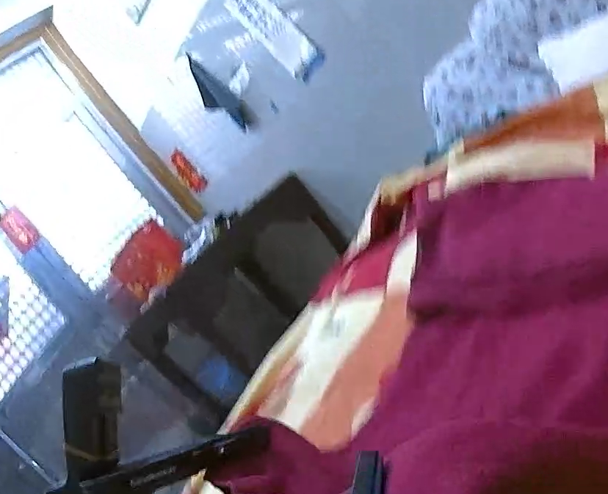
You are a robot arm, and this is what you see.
Prompt: distance from camera to the garment at [598, 310]? Tell me briefly.
Response: Its depth is about 0.25 m.

Prompt: distance from camera to the dark cabinet at [238, 296]? Tell me briefly.
Response: Its depth is about 2.71 m.

Prompt: distance from camera to the spot at [526, 192]? Tell me briefly.
Response: Its depth is about 0.38 m.

Prompt: distance from camera to the spot at [139, 228]? Tell me briefly.
Response: Its depth is about 2.01 m.

Prompt: distance from camera to the spot at [360, 182]? Tell me briefly.
Response: Its depth is about 1.91 m.

Prompt: distance from camera to the spot at [199, 427]? Tell me briefly.
Response: Its depth is about 2.50 m.

Prompt: How far back from the lens is the spot at [143, 12]? Tell me briefly.
Response: Looks like 2.07 m.

Prompt: how far is the dark cabinet at [238, 296] from the garment at [598, 310] in real life
Tell me briefly.
Response: roughly 2.55 m

